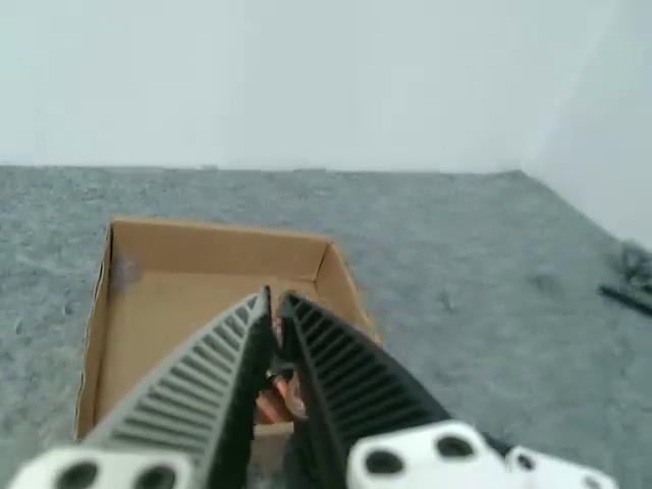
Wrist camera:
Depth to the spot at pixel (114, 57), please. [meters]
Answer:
0.402 meters
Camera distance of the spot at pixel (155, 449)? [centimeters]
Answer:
7.3 centimeters
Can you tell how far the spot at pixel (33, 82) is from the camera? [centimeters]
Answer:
38.8 centimeters
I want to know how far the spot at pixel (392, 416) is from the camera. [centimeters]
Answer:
8.2 centimeters
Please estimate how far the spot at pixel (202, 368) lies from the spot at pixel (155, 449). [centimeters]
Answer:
2.1 centimeters
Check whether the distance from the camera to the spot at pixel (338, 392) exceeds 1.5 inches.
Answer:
Yes
